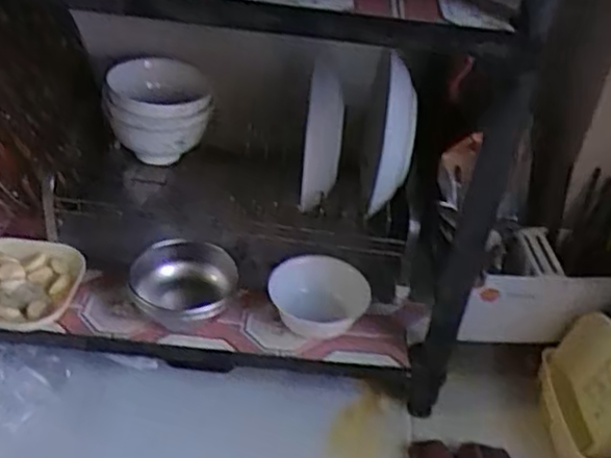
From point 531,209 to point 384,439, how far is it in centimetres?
35.2

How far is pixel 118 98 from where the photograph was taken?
841 mm

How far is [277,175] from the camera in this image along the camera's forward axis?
108.4 cm

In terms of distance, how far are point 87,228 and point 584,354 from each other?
57.3 centimetres

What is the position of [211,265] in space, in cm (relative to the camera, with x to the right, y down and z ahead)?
(-10.6, 4.2, 82.7)

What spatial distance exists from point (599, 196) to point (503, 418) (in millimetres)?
291

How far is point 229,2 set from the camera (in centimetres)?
52.9

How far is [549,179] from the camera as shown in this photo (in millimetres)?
866

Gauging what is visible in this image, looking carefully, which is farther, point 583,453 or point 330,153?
point 330,153

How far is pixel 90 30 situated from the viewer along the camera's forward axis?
92.0cm

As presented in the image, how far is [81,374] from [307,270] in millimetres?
279

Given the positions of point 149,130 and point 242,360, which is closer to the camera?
point 242,360

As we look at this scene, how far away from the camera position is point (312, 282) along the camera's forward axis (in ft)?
2.738

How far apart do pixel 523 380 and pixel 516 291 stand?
157 mm

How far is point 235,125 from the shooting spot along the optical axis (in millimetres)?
976

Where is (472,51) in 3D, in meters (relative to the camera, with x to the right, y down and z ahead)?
(0.125, -0.133, 0.546)

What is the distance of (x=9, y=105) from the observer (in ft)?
2.671

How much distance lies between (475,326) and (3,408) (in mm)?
517

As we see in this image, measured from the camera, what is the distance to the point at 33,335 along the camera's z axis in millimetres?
773

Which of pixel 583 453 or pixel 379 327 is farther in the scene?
pixel 379 327

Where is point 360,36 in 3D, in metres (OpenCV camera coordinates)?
(0.041, -0.144, 0.548)
